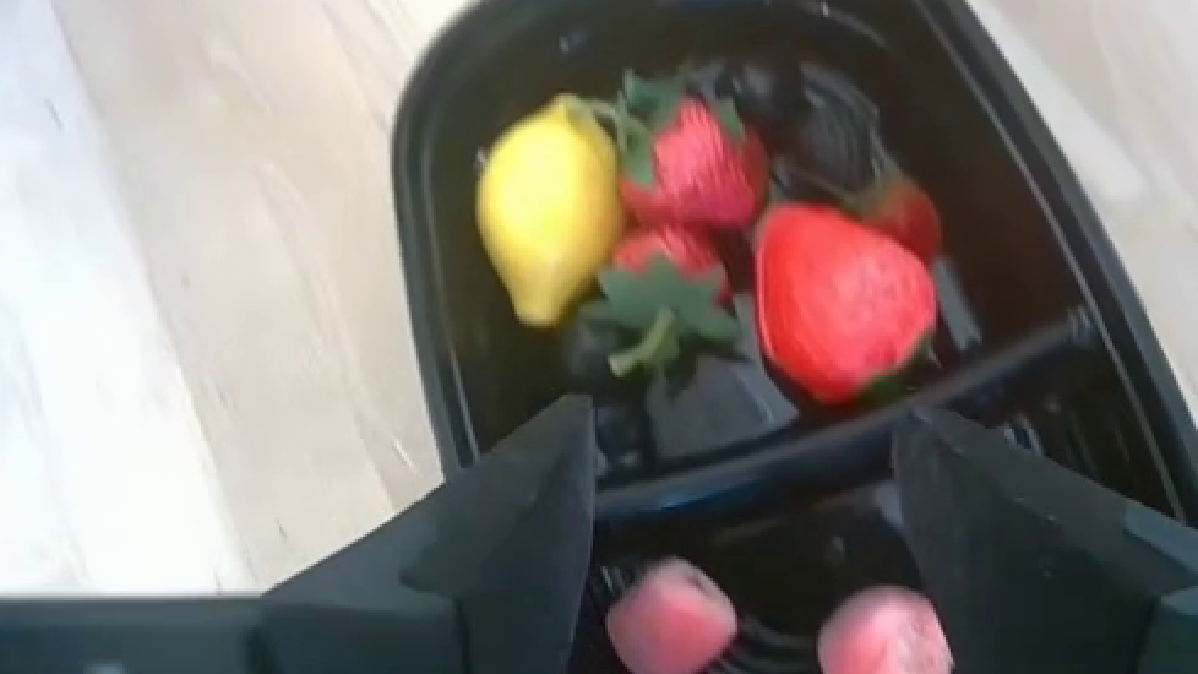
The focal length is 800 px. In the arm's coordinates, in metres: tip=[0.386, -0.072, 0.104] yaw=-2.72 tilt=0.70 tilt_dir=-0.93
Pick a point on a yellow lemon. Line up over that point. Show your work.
Yellow lemon: pixel (550, 204)
Going straight down, the gripper lands at: (782, 516)
Error right in the picture: about -0.057 m
Error up in the picture: about 0.078 m
Picture right, in the arm's axes = (cos(yaw), sin(yaw)) = (cos(-2.72), sin(-2.72)) = (-0.912, -0.409)
Picture up, in the arm's axes = (-sin(yaw), cos(yaw)) = (0.409, -0.912)
Move = error right * picture right + error up * picture up = -0.057 * (-0.912, -0.409) + 0.078 * (0.409, -0.912) = (0.084, -0.048) m
New position = tip + move = (0.386, -0.072) + (0.084, -0.048) = (0.470, -0.120) m
Length of the move = sqrt(0.084^2 + (-0.048)^2) = 0.097 m
Lined up before the move (within 0.02 m)? 0.097 >= 0.02, so no
